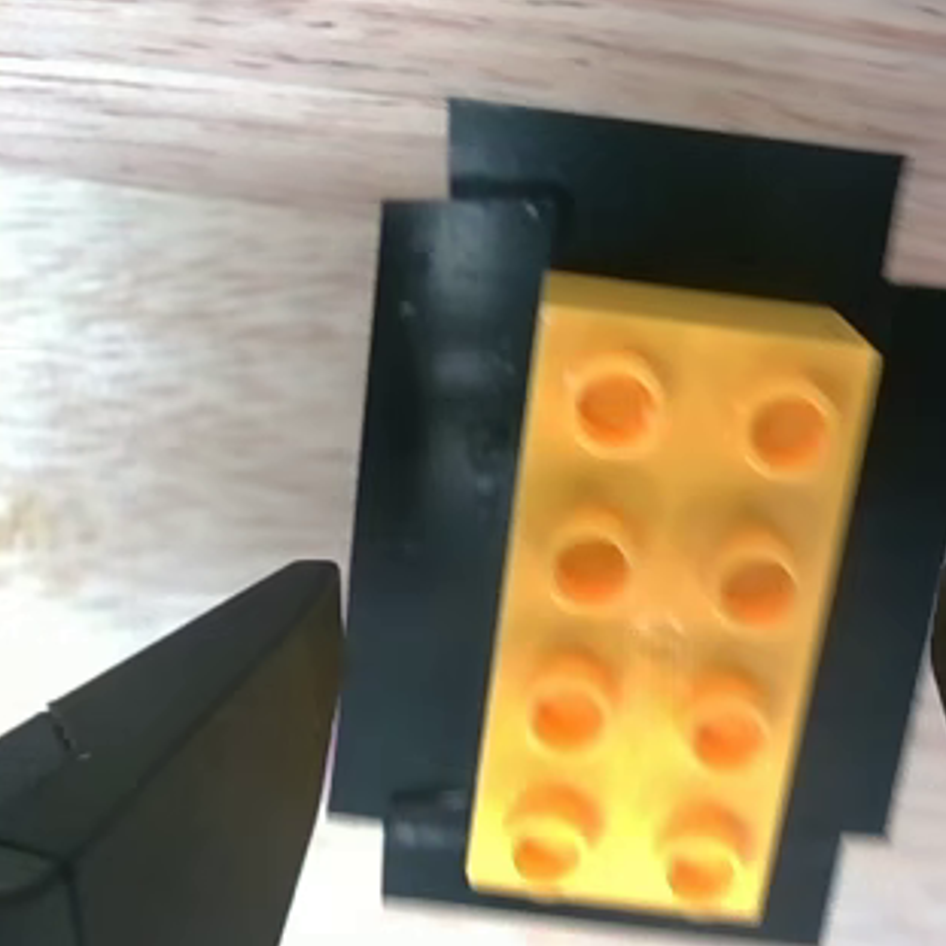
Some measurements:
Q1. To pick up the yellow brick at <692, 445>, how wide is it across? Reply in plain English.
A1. The yellow brick at <692, 445> measures 3.2 cm across.

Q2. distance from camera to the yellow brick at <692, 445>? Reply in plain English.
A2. In this image, the depth of the yellow brick at <692, 445> is roughly 11.7 cm.

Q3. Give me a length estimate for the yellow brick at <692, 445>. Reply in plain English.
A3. A ruler laid along the yellow brick at <692, 445> would read about 6.6 cm.

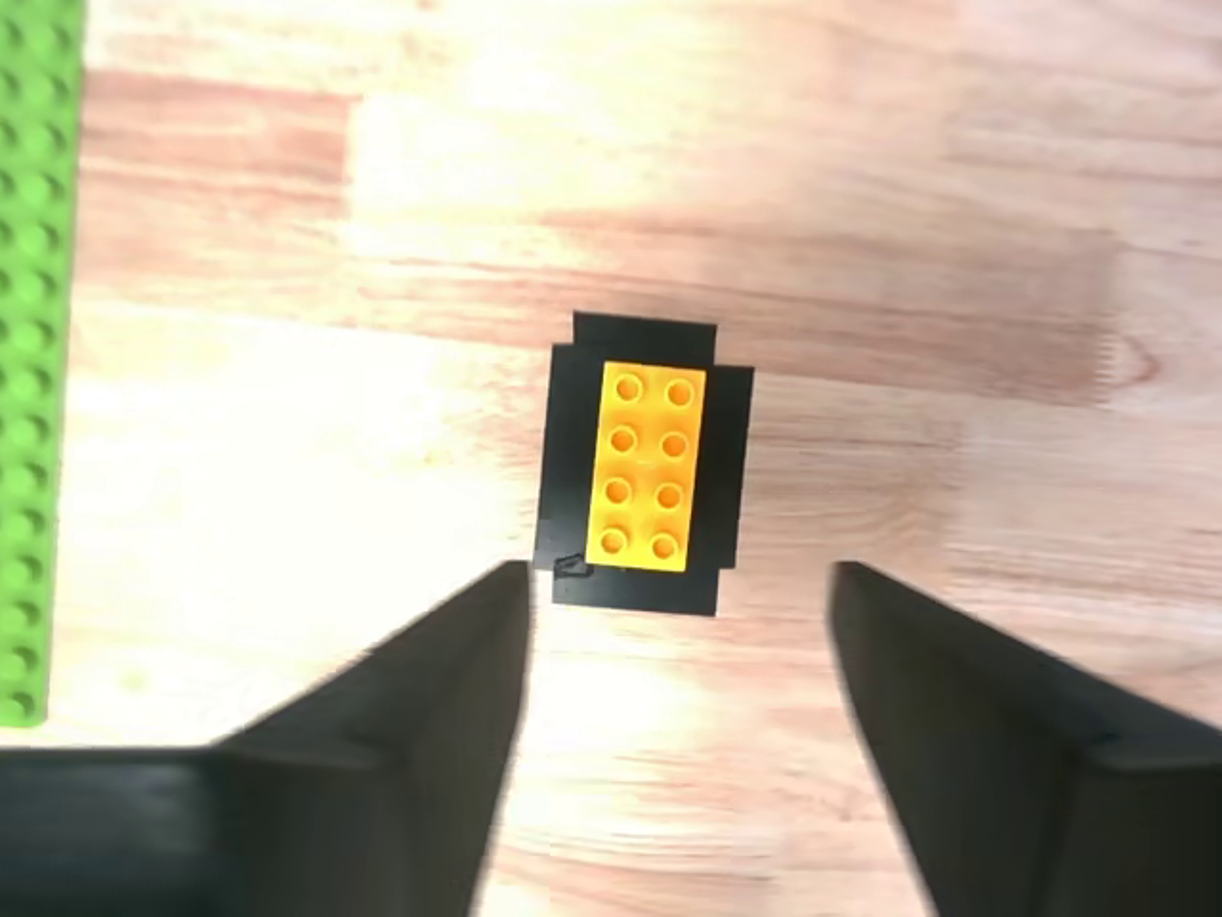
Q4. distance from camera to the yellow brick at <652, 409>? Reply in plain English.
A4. In this image, the depth of the yellow brick at <652, 409> is roughly 24.1 cm.

